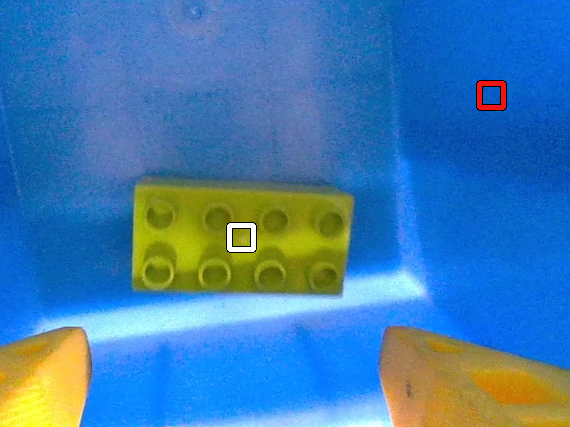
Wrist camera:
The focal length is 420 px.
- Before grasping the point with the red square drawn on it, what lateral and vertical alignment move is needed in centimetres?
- right by 6.4 cm, up by 4.9 cm
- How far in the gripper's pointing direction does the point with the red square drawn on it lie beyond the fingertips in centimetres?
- about 3.4 cm
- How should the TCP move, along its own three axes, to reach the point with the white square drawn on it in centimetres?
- right by 0.2 cm, up by 0.8 cm, forward by 3.5 cm
